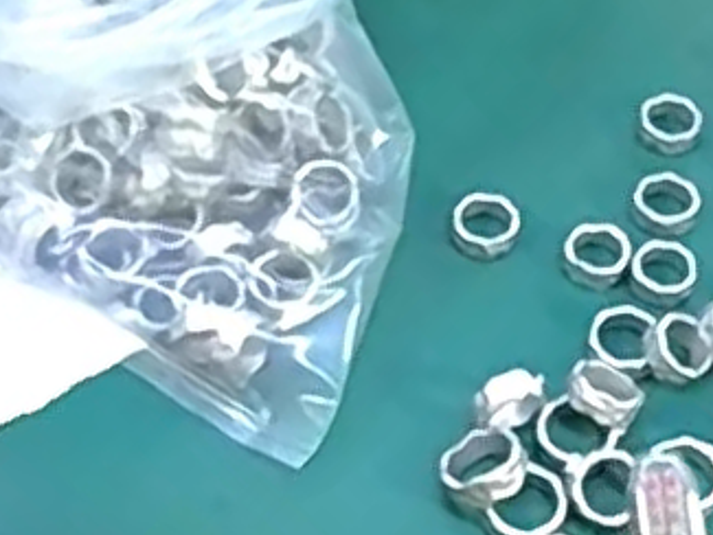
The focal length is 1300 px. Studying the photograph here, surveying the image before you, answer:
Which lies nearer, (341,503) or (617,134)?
(341,503)

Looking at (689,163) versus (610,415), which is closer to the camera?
(610,415)

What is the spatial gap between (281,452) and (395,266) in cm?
7.1

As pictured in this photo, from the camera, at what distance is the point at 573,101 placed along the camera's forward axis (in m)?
0.44

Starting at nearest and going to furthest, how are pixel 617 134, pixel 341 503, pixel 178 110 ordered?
pixel 341 503, pixel 178 110, pixel 617 134

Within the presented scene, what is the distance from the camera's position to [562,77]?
0.45 m

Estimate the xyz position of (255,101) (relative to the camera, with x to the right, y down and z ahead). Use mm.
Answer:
(-31, -51, 408)

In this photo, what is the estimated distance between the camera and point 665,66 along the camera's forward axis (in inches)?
17.92

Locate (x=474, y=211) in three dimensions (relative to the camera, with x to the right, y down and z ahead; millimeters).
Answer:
(37, -18, 408)

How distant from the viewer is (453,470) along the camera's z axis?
35.4 centimetres

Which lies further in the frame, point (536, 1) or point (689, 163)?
point (536, 1)

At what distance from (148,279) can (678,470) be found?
0.21 m

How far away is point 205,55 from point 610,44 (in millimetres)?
161

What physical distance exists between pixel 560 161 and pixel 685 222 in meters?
0.05

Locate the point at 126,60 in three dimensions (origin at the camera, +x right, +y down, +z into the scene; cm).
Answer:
(-6.2, -5.6, 35.8)

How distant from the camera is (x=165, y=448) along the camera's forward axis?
14.47 inches

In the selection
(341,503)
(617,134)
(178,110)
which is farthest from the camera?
(617,134)

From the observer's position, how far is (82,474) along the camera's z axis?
1.198 ft

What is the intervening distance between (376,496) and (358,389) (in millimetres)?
32

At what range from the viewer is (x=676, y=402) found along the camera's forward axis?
36.7 cm

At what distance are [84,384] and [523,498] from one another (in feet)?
0.42

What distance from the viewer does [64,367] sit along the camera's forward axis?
1.258 feet

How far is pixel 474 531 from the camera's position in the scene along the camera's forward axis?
0.35 meters
